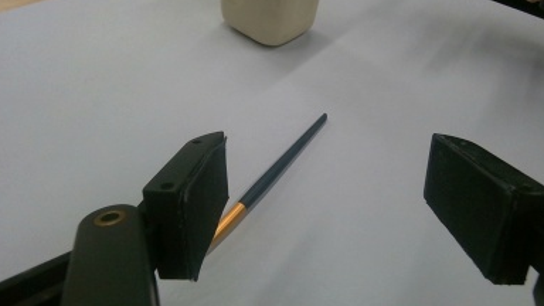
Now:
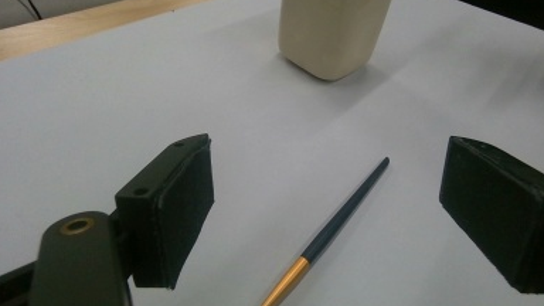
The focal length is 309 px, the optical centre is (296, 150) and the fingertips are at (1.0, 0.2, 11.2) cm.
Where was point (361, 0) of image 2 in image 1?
out of view
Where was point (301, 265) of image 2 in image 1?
[238, 209]
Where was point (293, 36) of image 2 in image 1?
[235, 2]
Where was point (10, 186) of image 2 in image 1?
out of view
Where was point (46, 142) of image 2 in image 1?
out of view
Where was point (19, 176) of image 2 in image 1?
out of view
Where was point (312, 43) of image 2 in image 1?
[252, 8]
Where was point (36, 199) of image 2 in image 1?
out of view
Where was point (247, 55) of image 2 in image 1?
[190, 25]
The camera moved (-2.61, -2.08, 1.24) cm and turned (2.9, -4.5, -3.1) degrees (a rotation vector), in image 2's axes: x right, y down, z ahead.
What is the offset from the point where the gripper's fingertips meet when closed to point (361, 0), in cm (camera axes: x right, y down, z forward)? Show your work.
In image 1: out of view, so can't triangulate
Depth ~ 24.4 cm
Right of the camera = (x - centre x) * depth / focal length = (361 - 296) * 24.4 / 309 = 5.1 cm
Down from the camera = (y - centre y) * depth / focal length = (0 - 150) * 24.4 / 309 = -11.8 cm
Offset = (right, down, depth) - fingertips = (5.1, -11.8, 24.4) - (1.0, 0.2, 11.2) = (4.1, -12.0, 13.2) cm
Would the fingertips close on that exact spot? no
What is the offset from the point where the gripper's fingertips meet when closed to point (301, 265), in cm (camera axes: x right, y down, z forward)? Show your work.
In image 1: (238, 209)
Lens distortion: small
Without the rotation = (238, 209) rotated by (-2.9, 4.5, 3.1) degrees = (259, 222)
Disparity in y = 222 - 265 = -43 px
Pixels from centre = 222 - 150 = 72 px
Depth = (focal length * move down - pixels from centre * move ahead) / disparity = (309 * (-2.08) - 72 * 1.24) / (-43) = (-642.72 - 89.28) / (-43) = -732 / (-43) = 17.0 cm
Right of the camera = (x - centre x) * depth / focal length = (301 - 296) * 17.0 / 309 = 0.3 cm
Down from the camera = (y - centre y) * depth / focal length = (265 - 150) * 17.0 / 309 = 6.3 cm
Offset = (right, down, depth) - fingertips = (0.3, 6.3, 17.0) - (1.0, 0.2, 11.2) = (-0.7, 6.1, 5.8) cm
Would the fingertips close on that exact spot? no
